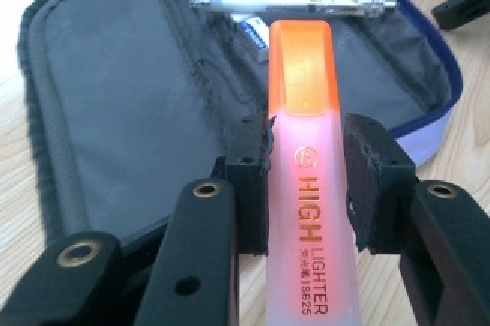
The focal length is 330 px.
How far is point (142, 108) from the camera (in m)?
0.176
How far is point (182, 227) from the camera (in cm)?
6.2
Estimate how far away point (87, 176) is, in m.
0.165
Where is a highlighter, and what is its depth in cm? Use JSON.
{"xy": [310, 269], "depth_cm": 8.3}
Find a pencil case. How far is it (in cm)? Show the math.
Location: (146, 78)
Edges: (28, 116), (453, 56)
Span in pixels = sqrt((453 - 28)^2 + (116 - 56)^2) = 429 px
Actual span: about 25.3 cm
Distance from the camera = focal length * actual span / span in pixels = 330 * 25.3 / 429 = 19.5 cm
